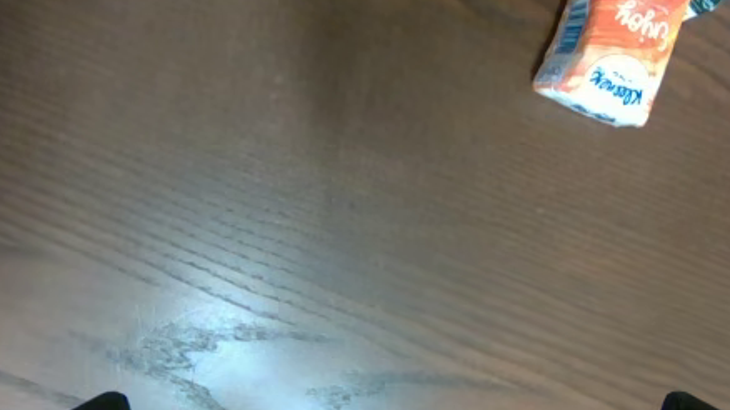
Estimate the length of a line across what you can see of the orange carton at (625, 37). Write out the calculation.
True span: about 5.3 cm
Endpoints: (563, 13), (669, 54)
Span in pixels = sqrt((669 - 563)^2 + (54 - 13)^2) = 114 px
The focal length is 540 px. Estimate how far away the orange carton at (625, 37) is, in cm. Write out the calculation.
Distance = focal length * true span / span in pixels = 540 * 5.3 / 114 = 25.1 cm
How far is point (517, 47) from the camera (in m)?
0.28
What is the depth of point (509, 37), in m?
0.28
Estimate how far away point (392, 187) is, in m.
0.28
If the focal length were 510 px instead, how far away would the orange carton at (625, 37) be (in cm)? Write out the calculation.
Distance = focal length * true span / span in pixels = 510 * 5.3 / 114 = 23.7 cm
